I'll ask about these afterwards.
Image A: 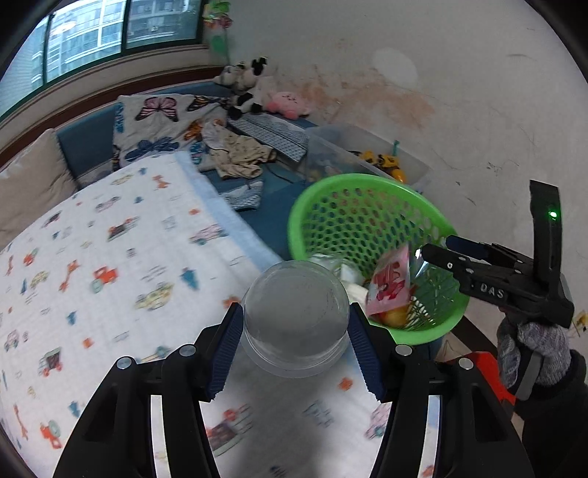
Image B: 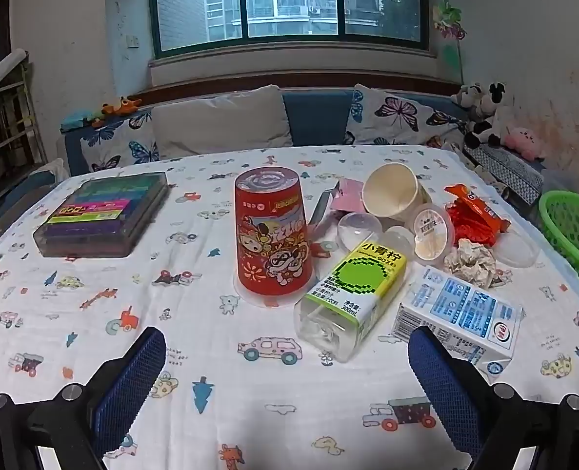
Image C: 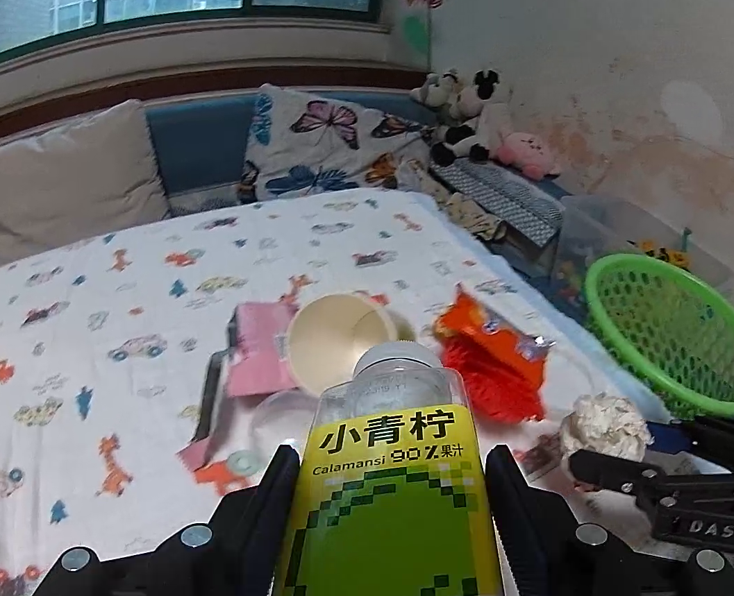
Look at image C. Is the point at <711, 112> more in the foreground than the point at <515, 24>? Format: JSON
{"result": true}
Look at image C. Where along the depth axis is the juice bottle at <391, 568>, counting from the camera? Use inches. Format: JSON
{"result_in": 3.1}
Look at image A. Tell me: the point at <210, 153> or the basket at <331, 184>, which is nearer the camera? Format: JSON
{"result": "basket at <331, 184>"}
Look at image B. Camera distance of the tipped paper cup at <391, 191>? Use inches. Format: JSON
{"result_in": 13.6}
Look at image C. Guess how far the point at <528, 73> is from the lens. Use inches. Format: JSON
{"result_in": 49.5}
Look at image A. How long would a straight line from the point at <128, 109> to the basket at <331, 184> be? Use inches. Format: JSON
{"result_in": 39.7}
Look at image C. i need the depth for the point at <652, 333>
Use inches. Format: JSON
{"result_in": 21.1}
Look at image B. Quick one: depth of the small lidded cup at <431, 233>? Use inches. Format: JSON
{"result_in": 12.3}
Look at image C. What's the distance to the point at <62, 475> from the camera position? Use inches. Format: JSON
{"result_in": 8.8}
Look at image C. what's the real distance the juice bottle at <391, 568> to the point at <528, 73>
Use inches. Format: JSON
{"result_in": 61.0}
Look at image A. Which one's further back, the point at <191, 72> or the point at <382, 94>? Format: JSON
{"result": "point at <191, 72>"}
